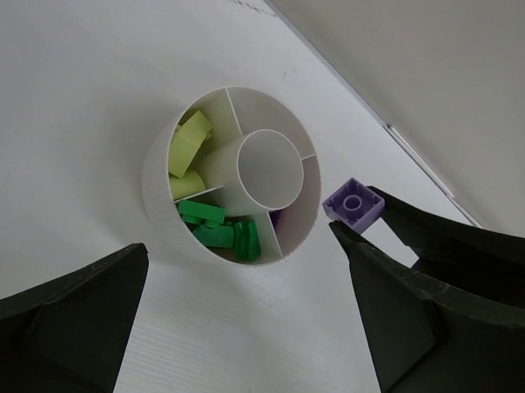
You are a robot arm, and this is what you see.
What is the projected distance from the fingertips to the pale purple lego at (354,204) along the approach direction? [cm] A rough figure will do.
8cm
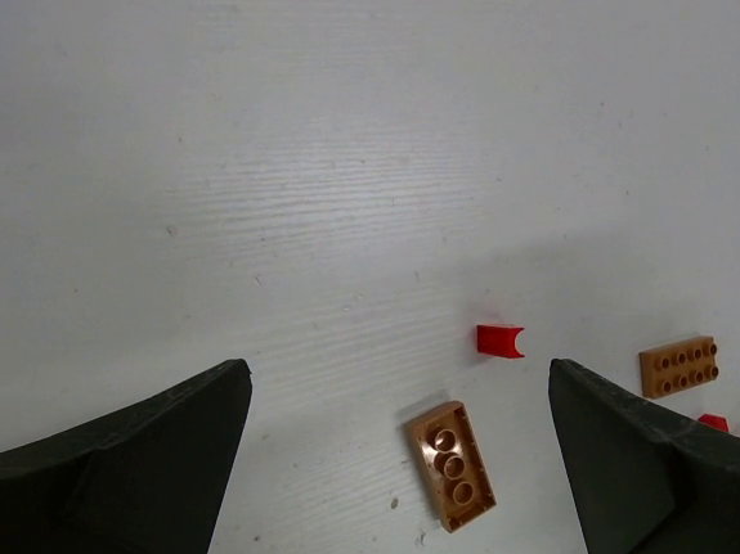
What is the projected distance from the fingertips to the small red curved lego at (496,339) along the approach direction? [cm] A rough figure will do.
8cm
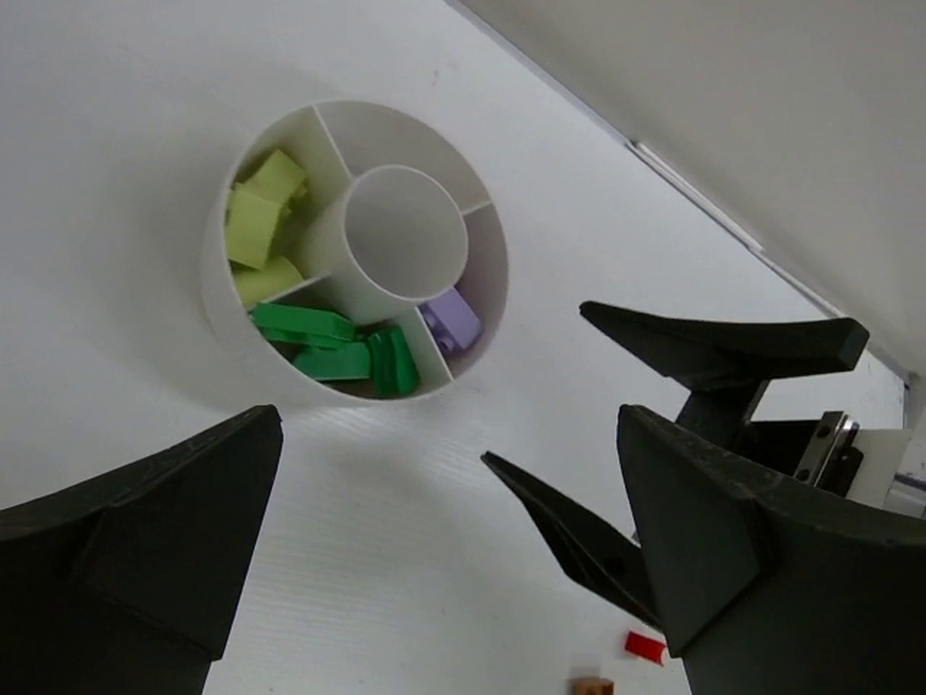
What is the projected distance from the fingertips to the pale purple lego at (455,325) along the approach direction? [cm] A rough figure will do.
12cm
